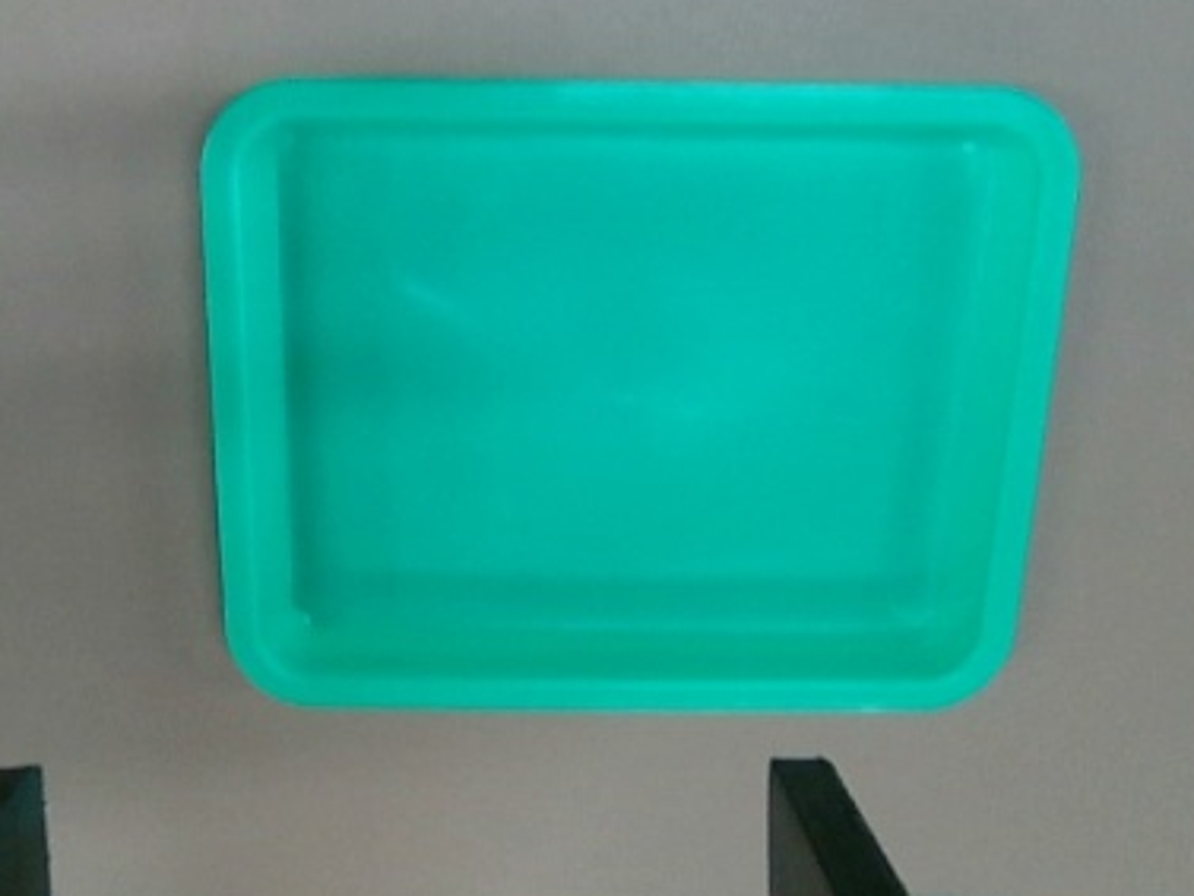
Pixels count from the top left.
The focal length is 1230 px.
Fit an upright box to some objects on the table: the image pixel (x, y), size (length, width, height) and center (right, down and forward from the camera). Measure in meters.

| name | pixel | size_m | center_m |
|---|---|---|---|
| green plastic tray | [527, 394] | [0.333, 0.261, 0.026] | [0.013, -0.018, 0.506] |

